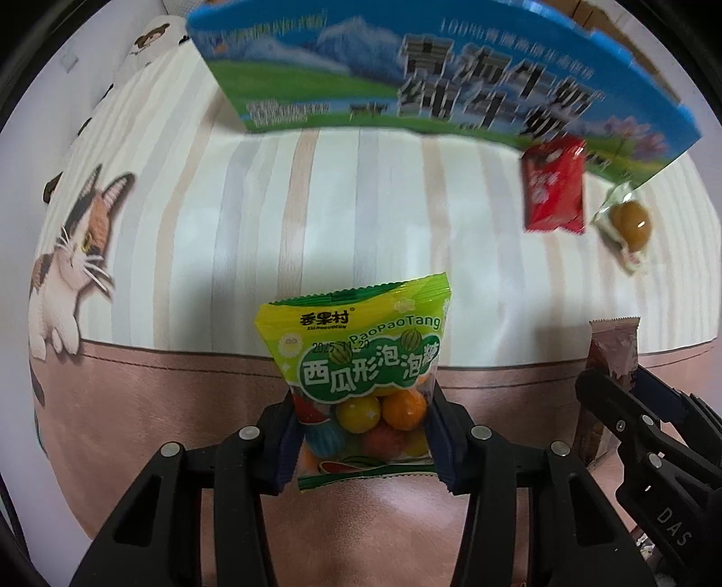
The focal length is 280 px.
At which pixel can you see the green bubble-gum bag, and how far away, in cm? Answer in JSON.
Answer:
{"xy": [361, 375], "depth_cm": 8.6}

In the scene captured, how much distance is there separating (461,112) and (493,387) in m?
0.176

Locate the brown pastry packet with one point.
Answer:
(610, 356)

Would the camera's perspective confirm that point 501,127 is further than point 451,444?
Yes

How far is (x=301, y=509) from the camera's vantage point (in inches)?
5.71

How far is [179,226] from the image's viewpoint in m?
0.160

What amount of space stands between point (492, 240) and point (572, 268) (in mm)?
74

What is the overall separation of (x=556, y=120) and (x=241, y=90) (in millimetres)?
199

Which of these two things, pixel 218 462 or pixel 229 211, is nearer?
pixel 218 462

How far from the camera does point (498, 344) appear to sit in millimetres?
152

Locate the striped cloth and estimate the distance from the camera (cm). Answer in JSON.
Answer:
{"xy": [316, 202], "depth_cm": 16.0}

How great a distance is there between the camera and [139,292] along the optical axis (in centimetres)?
14.9

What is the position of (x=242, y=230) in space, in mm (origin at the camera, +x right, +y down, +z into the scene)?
(-73, -48, 155)

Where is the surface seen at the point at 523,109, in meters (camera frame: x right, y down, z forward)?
(0.101, -0.123, 0.116)

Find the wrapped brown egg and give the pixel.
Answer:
(629, 223)

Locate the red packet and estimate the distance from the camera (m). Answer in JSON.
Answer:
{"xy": [553, 185], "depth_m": 0.139}

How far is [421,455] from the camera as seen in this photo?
9.8 centimetres

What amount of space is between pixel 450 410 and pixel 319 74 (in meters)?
0.174

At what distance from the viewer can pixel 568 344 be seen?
0.155 metres

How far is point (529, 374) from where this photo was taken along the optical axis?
0.154m

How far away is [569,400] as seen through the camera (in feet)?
0.499

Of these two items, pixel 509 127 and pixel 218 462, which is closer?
pixel 218 462

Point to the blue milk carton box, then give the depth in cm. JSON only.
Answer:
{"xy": [405, 76], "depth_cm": 11.2}
